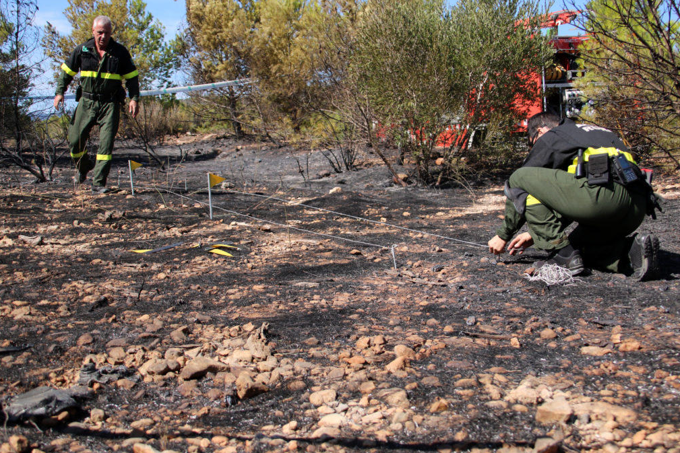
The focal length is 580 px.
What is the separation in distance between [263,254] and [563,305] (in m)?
2.17

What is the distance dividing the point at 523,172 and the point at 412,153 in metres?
5.12

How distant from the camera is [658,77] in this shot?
4074 millimetres

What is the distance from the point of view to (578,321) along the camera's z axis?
2.73 meters

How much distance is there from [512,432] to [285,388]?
2.73 feet

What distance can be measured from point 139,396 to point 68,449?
1.23ft

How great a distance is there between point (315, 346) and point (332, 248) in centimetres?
199

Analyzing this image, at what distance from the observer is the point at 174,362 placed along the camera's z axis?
92.3 inches

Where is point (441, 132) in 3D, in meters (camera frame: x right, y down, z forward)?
(1.46, -1.36, 8.39)

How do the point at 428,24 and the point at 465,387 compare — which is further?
the point at 428,24

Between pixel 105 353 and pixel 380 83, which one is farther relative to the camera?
pixel 380 83

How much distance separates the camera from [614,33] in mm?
4630

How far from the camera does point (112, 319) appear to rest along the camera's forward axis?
2.82 m

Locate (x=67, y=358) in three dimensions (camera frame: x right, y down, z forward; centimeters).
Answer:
(-110, 53, 240)

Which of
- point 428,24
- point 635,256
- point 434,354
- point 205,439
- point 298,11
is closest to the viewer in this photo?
point 205,439

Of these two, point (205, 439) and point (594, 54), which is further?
point (594, 54)

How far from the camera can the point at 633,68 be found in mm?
3988

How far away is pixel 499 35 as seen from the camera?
8.18 metres

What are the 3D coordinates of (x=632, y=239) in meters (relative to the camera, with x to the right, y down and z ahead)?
(1.69, 0.08, 3.34)

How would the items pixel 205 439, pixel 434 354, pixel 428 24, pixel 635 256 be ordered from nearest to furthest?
pixel 205 439
pixel 434 354
pixel 635 256
pixel 428 24

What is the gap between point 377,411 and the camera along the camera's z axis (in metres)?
1.98

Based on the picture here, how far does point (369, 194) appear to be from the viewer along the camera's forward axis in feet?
25.2

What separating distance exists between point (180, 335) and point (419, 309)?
119cm
